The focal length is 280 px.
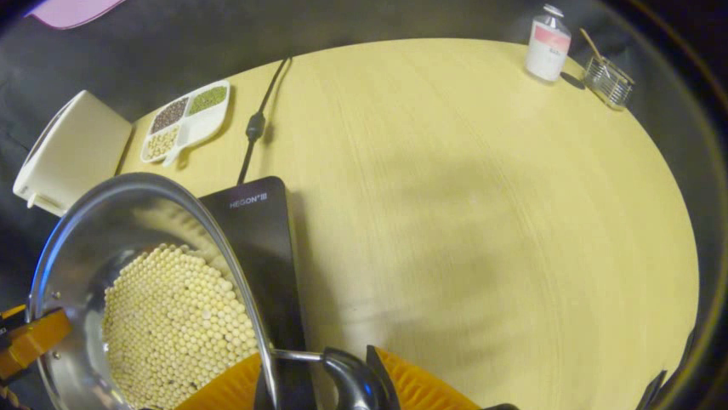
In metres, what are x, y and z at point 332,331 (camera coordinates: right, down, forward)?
(-0.020, 0.104, 0.178)

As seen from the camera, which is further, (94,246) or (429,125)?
(429,125)

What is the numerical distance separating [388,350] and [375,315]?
0.103 feet

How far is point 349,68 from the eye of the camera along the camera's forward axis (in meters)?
0.34

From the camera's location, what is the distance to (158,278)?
17.2cm

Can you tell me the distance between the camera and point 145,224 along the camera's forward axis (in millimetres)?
165

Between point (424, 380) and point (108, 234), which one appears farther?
point (108, 234)

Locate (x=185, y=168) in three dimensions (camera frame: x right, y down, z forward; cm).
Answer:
(-20.7, -5.7, 27.2)

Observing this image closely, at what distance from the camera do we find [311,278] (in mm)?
199

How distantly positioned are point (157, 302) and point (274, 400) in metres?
0.16

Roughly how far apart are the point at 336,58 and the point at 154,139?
1.001 ft

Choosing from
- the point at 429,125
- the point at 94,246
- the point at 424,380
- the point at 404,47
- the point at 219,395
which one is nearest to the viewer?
the point at 219,395

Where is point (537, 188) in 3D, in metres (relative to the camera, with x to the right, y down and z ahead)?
(0.167, -0.024, 0.224)

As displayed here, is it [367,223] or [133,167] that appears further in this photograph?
[133,167]

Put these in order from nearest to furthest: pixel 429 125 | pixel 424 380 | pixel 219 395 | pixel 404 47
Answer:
1. pixel 219 395
2. pixel 424 380
3. pixel 429 125
4. pixel 404 47

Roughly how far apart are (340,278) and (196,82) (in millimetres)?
455

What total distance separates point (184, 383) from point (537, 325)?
283 millimetres

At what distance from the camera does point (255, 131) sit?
0.26m

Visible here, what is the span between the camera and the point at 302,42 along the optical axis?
36.7cm

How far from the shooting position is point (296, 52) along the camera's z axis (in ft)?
1.25

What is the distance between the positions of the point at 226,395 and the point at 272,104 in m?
0.34

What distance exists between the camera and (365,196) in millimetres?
231

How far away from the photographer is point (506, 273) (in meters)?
0.19
